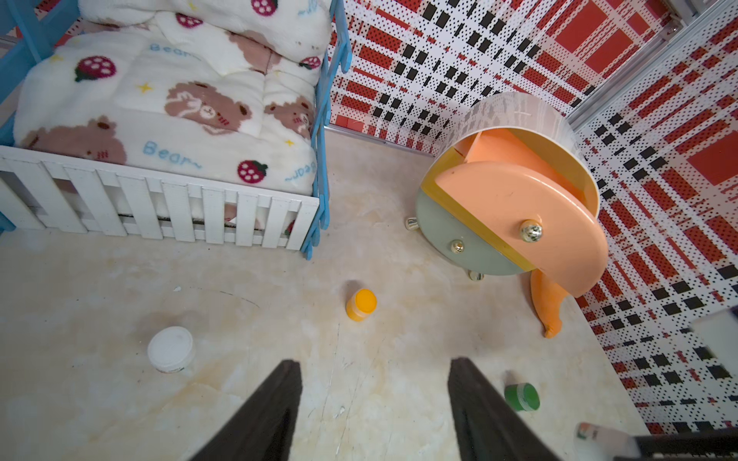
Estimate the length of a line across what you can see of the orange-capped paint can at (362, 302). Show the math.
Physical span ≈ 4.3 cm
Endpoints: (348, 315), (373, 294)
Span in pixels = √((373 − 348)² + (315 − 294)²) = 33 px
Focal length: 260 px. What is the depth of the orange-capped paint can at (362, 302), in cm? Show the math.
Depth = focal length × physical span / span in pixels = 260 × 4.3 / 33 = 33.9 cm
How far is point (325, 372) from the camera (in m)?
0.308
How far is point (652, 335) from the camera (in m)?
0.552
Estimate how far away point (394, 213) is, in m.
0.503
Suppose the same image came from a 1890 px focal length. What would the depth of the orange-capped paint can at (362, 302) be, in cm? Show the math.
Depth = focal length × physical span / span in pixels = 1890 × 4.3 / 33 = 246.3 cm
